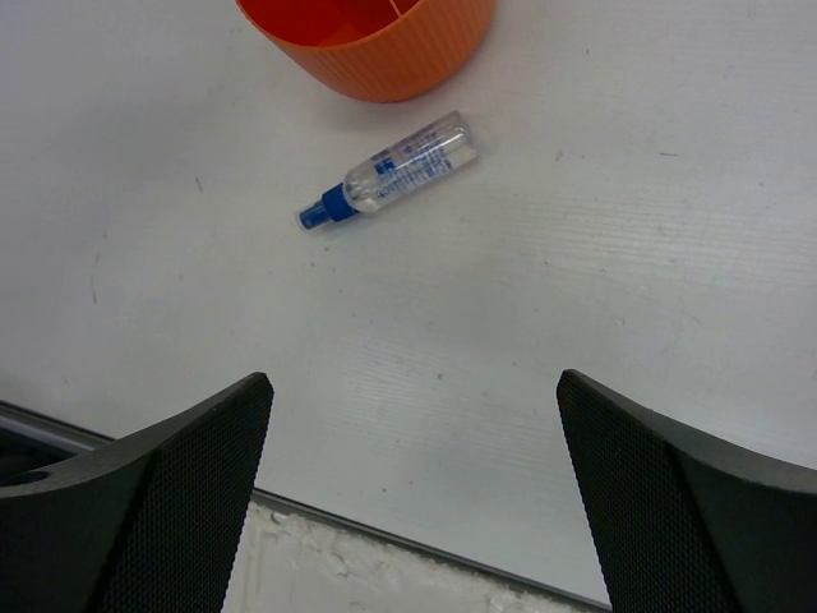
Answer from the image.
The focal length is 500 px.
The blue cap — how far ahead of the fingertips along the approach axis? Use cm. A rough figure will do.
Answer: 19 centimeters
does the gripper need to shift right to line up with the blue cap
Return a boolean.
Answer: false
